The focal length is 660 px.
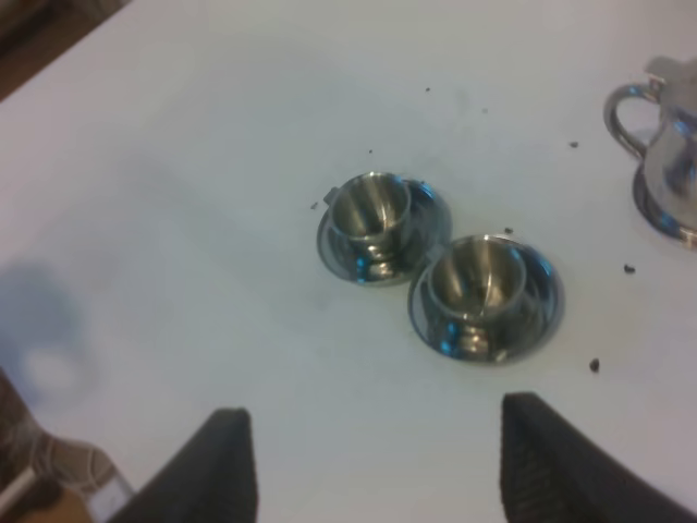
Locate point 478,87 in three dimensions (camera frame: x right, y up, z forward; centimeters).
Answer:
(10.5, 14.4, 54.9)

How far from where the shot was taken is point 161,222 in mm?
545

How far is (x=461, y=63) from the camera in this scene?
568mm

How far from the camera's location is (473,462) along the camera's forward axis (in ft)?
1.264

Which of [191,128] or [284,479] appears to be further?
[191,128]

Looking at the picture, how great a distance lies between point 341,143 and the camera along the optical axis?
55.0cm

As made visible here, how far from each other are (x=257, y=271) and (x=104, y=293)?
12.4cm

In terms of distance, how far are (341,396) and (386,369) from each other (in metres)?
0.033

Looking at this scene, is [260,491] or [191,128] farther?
[191,128]

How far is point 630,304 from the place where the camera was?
0.417 m

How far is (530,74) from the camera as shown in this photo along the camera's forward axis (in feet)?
1.781

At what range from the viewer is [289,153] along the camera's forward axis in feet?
1.829

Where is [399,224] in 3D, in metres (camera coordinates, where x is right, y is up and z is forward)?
(0.033, 0.026, 0.450)

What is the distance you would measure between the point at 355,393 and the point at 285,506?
79 millimetres

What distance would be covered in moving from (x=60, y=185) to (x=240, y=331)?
250 millimetres

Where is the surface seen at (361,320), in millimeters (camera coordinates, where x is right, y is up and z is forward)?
(7, -40, 454)

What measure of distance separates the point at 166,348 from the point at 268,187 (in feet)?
0.500

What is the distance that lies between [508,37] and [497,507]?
15.32 inches

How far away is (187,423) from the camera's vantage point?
440 millimetres

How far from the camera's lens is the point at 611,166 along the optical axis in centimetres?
47.7

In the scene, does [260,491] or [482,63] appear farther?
[482,63]
